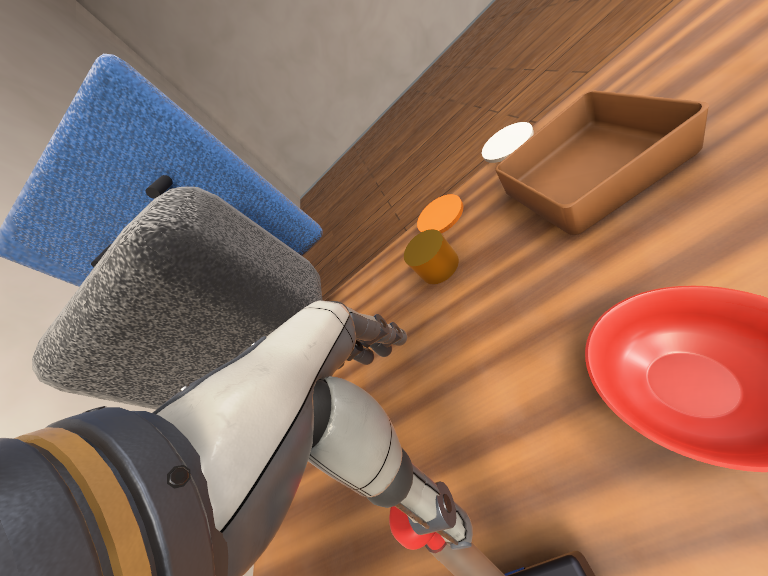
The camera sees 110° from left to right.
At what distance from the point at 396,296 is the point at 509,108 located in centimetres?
207.9

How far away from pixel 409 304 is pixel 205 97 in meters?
4.138

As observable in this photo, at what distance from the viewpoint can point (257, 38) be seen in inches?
116.06

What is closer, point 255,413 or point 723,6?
point 255,413

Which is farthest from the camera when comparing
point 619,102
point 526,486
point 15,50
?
point 15,50

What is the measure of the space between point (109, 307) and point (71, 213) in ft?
1.086

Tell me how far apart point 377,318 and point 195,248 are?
30.1 centimetres

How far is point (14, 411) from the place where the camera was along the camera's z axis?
2.590 ft

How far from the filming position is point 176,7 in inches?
105.54

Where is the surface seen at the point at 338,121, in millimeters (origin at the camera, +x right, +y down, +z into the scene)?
(-611, -2235, 3615)

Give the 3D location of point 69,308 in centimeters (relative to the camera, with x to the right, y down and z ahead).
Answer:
(-42.5, 2.8, 36.4)

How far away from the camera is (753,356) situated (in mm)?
175

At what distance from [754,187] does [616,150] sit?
4.97 inches

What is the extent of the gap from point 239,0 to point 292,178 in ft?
5.868

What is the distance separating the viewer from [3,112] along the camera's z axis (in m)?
1.316

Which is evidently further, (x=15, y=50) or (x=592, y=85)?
(x=15, y=50)

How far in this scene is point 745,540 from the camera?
6.02 inches

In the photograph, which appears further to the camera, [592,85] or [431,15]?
[431,15]

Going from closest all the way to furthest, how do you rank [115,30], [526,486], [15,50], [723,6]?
[526,486] → [723,6] → [15,50] → [115,30]

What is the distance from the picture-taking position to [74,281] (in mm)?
588

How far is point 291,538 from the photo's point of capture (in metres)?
0.335

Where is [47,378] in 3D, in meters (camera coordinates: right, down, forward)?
(-0.494, 0.133, 0.395)

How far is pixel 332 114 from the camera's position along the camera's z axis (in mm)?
3549
